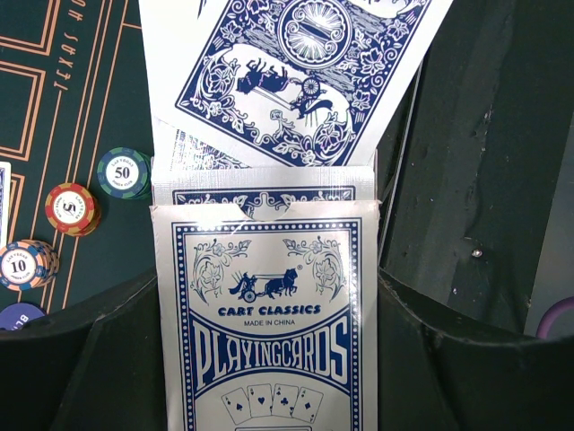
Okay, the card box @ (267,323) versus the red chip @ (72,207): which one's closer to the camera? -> card box
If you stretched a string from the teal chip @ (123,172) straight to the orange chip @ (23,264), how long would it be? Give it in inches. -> 4.4
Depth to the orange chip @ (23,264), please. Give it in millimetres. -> 283
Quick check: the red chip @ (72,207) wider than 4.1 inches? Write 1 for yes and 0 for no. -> 0
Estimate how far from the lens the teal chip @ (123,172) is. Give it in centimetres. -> 27.4
